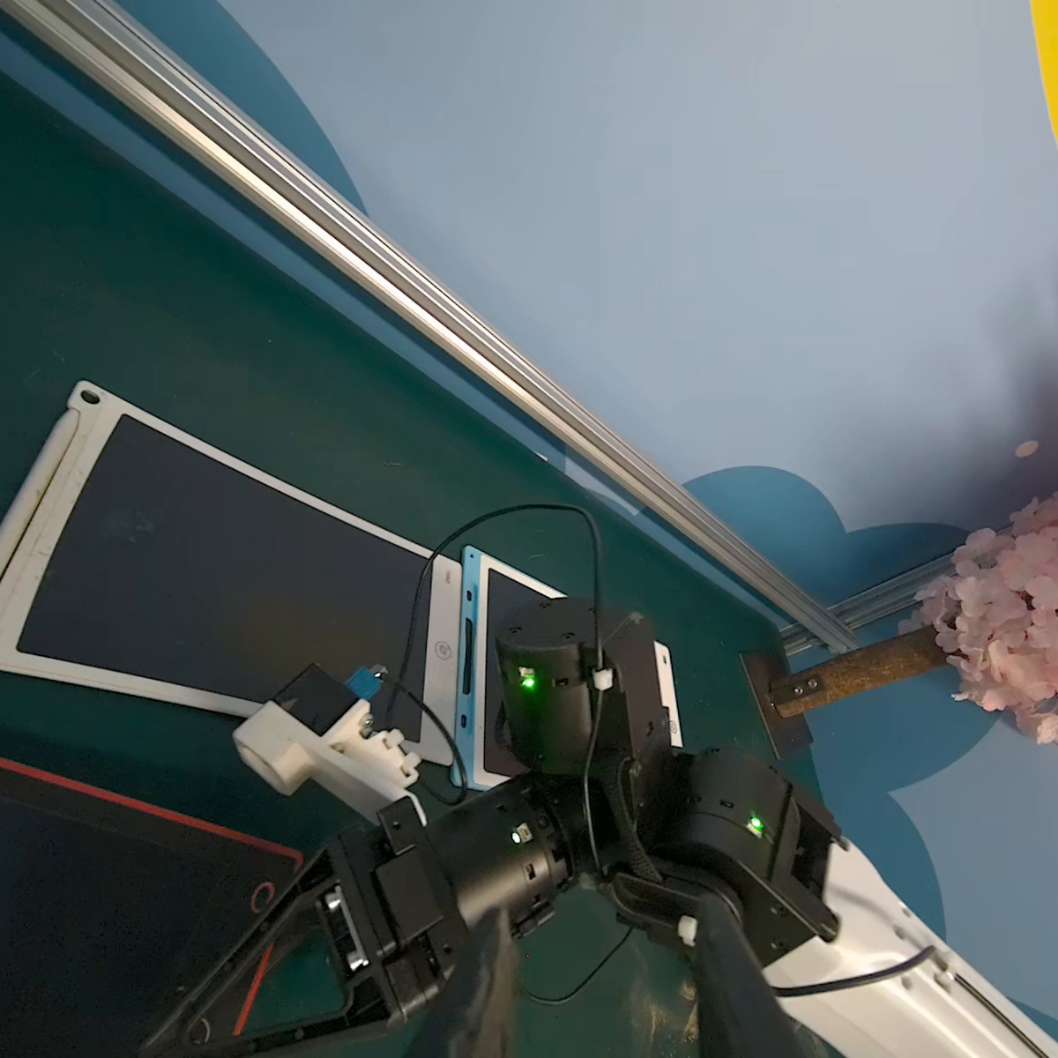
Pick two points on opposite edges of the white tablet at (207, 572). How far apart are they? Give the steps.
Physical size ≈ 13.9 cm
Opposite edges: (146, 697), (258, 470)
Apparent size = √((258 − 146)² + (697 − 470)²) = 253 px
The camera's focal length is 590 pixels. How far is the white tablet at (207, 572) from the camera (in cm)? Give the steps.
Distance = focal length × physical size ÷ apparent size = 590 × 13.9 ÷ 253 = 32.4 cm
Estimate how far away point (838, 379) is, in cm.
57.5
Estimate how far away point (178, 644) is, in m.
0.30
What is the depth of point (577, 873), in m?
0.24
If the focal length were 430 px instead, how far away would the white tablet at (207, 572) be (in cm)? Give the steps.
Distance = focal length × physical size ÷ apparent size = 430 × 13.9 ÷ 253 = 23.6 cm
